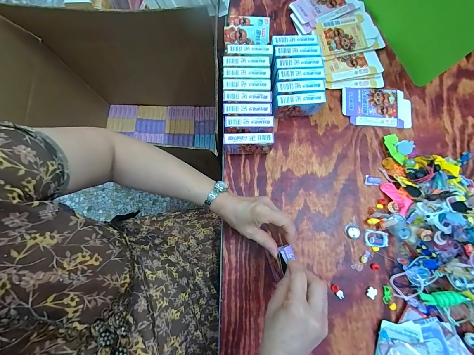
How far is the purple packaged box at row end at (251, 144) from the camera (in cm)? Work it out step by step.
Edges: (223, 144), (274, 142)
Real size ≈ 10.0 cm
Size in pixels = √((274 - 223)² + (144 - 142)²) = 51 px
Focal length ≈ 230 px
Distance = focal length · real size / size in pixels = 230 · 10.0 / 51 = 45.1 cm
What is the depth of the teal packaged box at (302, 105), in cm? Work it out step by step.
Edges: (272, 106), (326, 102)
Real size ≈ 10.8 cm
Size in pixels = √((326 - 272)² + (106 - 102)²) = 54 px
Distance = focal length · real size / size in pixels = 230 · 10.8 / 54 = 46.0 cm
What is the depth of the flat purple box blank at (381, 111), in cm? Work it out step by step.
Edges: (341, 105), (411, 110)
Real size ≈ 15.2 cm
Size in pixels = √((411 - 341)² + (110 - 105)²) = 70 px
Distance = focal length · real size / size in pixels = 230 · 15.2 / 70 = 49.9 cm
